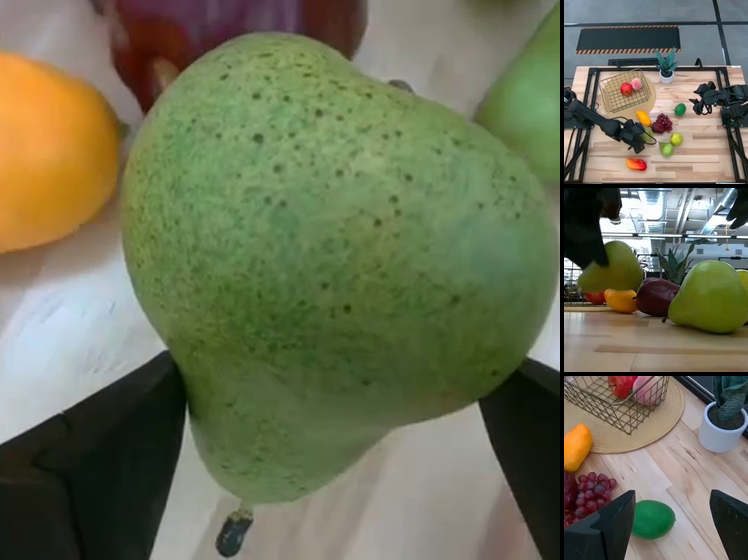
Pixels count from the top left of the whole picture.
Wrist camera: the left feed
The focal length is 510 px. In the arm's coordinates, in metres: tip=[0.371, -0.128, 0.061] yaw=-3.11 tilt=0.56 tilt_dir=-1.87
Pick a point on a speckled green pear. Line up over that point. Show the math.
Speckled green pear: pixel (340, 247)
Spot straight below the gripper: (329, 372)
Offset right in the picture ≈ -0.013 m (measured in the arm's xy plane; from this camera angle, the point appears right of the landing spot)
Offset up in the picture ≈ 0.015 m
Picture right, in the arm's axes = (cos(yaw), sin(yaw)) = (cos(-3.11), sin(-3.11)) = (-1.000, -0.032)
Picture up, in the arm's axes = (-sin(yaw), cos(yaw)) = (0.032, -1.000)
Move = offset right * picture right + offset up * picture up = -0.013 * (-1.000, -0.032) + 0.015 * (0.032, -1.000) = (0.013, -0.015) m
Goal = tip + move = (0.371, -0.128) + (0.013, -0.015) = (0.384, -0.143) m
Distance to move = sqrt(0.013^2 + (-0.015)^2) = 0.01985 m
Lined up to begin with (within 0.02 m)? 0.01985 < 0.02, so yes
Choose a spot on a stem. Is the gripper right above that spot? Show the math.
Stem: pixel (232, 531)
Spot straight below the gripper: (329, 372)
Offset right in the picture ≈ -0.014 m
Offset up in the picture ≈ -0.051 m
Picture right, in the arm's axes = (cos(yaw), sin(yaw)) = (cos(-3.11), sin(-3.11)) = (-1.000, -0.032)
Picture up, in the arm's axes = (-sin(yaw), cos(yaw)) = (0.032, -1.000)
Move = offset right * picture right + offset up * picture up = -0.014 * (-1.000, -0.032) + (-0.051) * (0.032, -1.000) = (0.012, 0.051) m
Goal = tip + move = (0.371, -0.128) + (0.012, 0.051) = (0.383, -0.077) m
Distance to move = sqrt(0.012^2 + 0.051^2) = 0.052 m
Lined up (within 0.02 m)? 0.052 >= 0.02, so no
